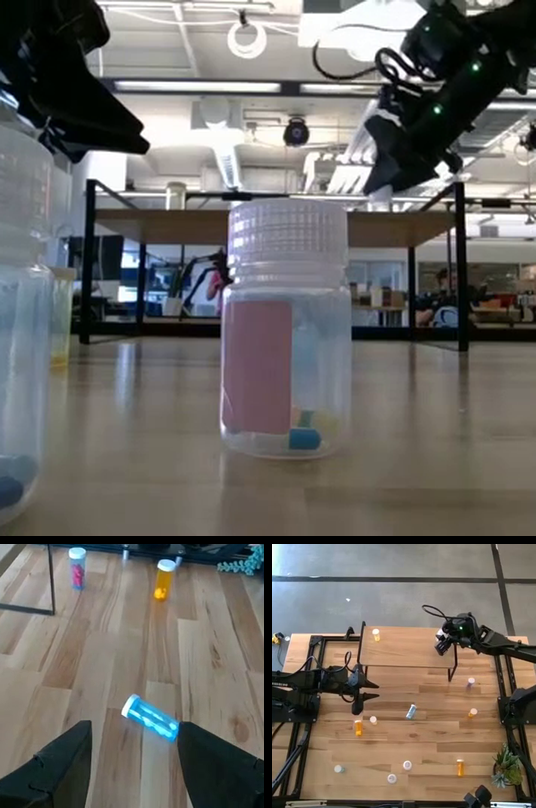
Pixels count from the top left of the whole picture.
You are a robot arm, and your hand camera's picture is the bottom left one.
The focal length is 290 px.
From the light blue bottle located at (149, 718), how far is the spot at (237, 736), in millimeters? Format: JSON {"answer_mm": 102}
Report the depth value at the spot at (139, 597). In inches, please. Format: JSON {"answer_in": 19.8}
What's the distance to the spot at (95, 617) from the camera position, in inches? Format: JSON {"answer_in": 17.8}
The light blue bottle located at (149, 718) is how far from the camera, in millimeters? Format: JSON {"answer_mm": 312}
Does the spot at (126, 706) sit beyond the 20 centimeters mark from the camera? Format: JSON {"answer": true}
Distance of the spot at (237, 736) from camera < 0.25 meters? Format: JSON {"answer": false}
